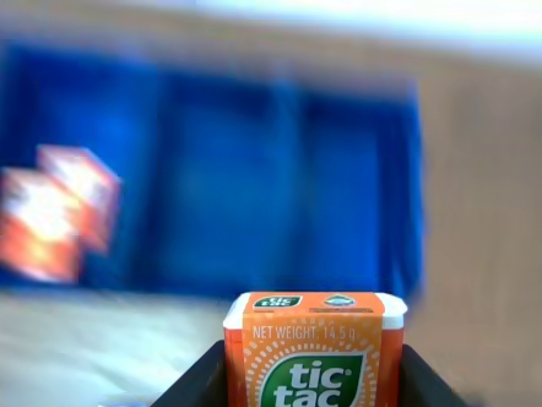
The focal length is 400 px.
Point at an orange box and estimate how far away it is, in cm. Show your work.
Position in the image: (315, 342)
Edges: (227, 366), (399, 366)
Size in pixels = 399 - 227 = 172 px
Physical size ≈ 3.3 cm
Distance from the camera = focal length · physical size / size in pixels = 400 · 3.3 / 172 = 7.7 cm
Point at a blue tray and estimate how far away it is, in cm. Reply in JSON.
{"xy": [266, 169], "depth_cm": 35.0}
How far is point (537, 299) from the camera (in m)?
0.368
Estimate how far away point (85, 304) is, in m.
0.307
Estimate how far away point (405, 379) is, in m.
0.074
